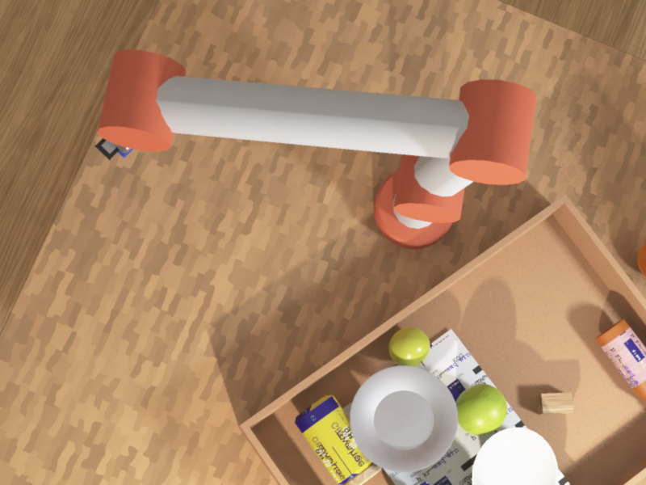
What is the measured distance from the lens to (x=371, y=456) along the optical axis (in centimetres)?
178.6

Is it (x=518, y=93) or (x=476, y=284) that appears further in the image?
(x=476, y=284)

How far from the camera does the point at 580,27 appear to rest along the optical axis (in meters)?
2.689

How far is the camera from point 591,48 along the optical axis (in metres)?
2.022

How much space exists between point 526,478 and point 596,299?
30.1 cm

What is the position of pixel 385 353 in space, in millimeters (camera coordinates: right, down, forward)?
(95, 168, 1889)

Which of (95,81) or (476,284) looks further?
(95,81)

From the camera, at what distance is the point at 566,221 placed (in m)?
1.923

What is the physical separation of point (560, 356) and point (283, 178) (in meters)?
0.508

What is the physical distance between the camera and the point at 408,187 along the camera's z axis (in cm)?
171.8

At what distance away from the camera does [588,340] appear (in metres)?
1.915

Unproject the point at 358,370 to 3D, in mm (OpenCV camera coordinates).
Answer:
(54, 193, 1880)

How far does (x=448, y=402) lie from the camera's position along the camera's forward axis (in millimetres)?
1806

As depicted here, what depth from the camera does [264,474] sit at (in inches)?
72.47

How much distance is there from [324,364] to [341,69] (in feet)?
1.546

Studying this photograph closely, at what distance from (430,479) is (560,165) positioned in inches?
21.17

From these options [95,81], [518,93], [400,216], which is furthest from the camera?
[95,81]
